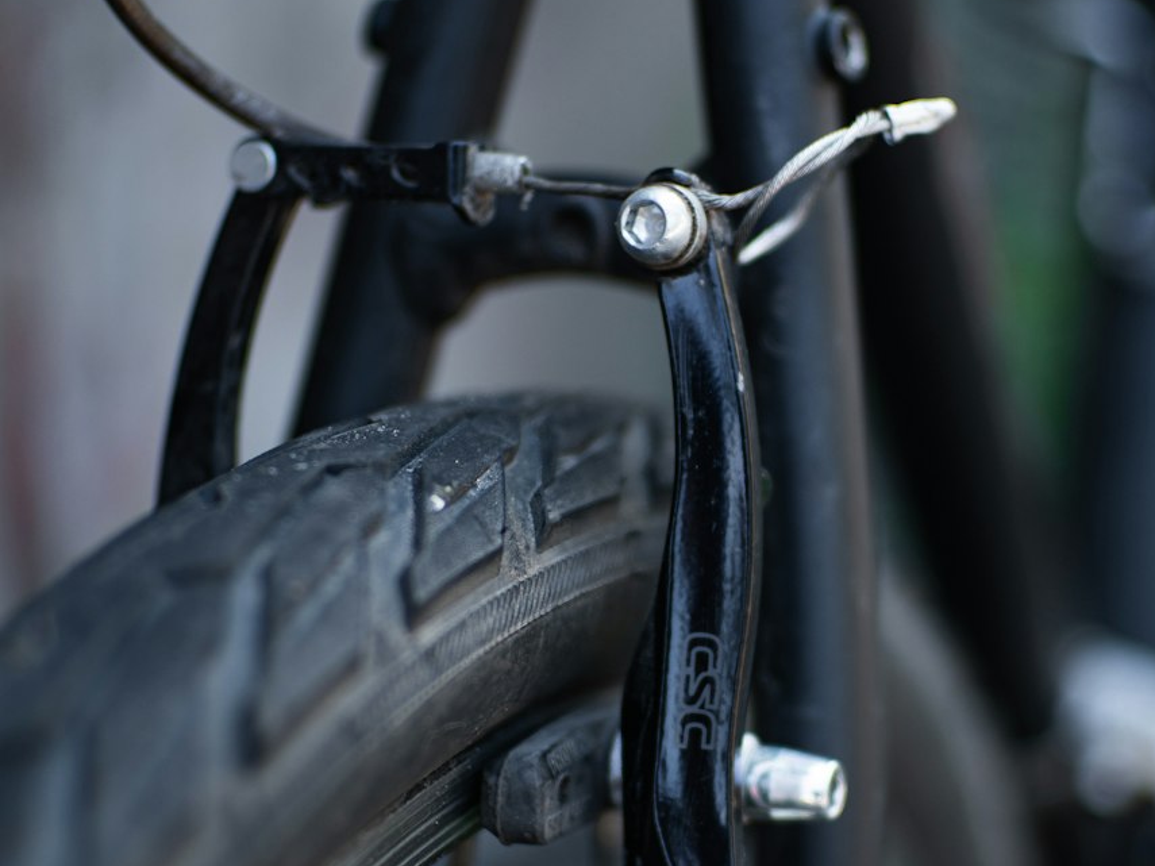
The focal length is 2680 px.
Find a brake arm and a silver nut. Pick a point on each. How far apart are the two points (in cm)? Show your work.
Brake arm: at (696, 722), depth: about 34.3 cm
Silver nut: at (662, 226), depth: about 33.1 cm
Offset in the image plane: about 6.2 cm
Depth offset = 34.3 - 33.1 = 1.2 cm
Total distance = sqrt(offset in the image plane^2 + depth offset^2) = sqrt(6.2^2 + 1.2^2) = 6.3 cm
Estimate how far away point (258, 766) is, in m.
0.294
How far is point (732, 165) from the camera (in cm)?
39.7
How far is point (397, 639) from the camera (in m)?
0.315
